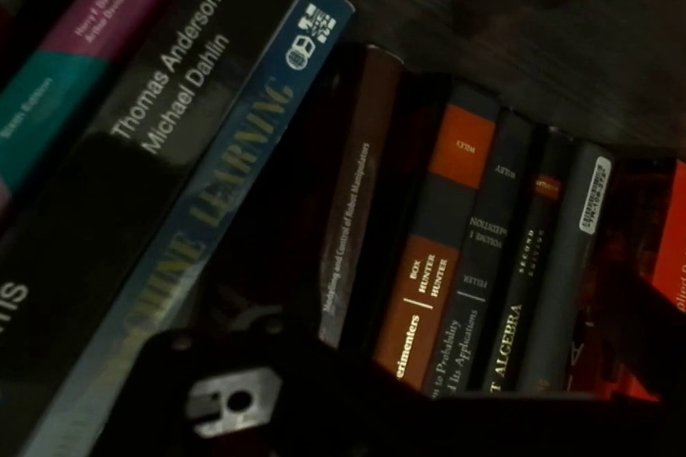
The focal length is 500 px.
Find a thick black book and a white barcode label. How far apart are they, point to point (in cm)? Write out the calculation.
Thick black book: at (37, 302), depth ≈ 15.5 cm
White barcode label: at (588, 222), depth ≈ 28.1 cm
Difference in the image plane ≈ 22.8 cm
Depth difference = 28.1 − 15.5 = 12.6 cm
Straight-line distance = √(difference in the image plane² + depth difference²) = √(22.8² + 12.6²) = 26.0 cm
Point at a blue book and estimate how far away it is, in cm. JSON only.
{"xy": [167, 270], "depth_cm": 18.0}
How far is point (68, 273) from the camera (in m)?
0.158
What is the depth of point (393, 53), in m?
0.248
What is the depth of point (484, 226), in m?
0.265
